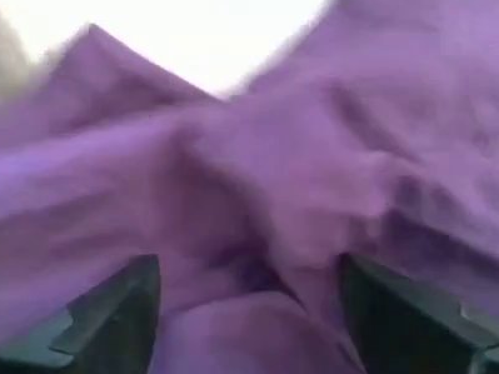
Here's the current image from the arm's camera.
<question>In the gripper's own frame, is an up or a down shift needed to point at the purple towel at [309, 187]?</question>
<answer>Up</answer>
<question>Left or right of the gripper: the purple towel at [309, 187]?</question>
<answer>Right</answer>
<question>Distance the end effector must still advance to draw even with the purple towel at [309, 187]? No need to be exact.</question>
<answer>1 centimeter</answer>
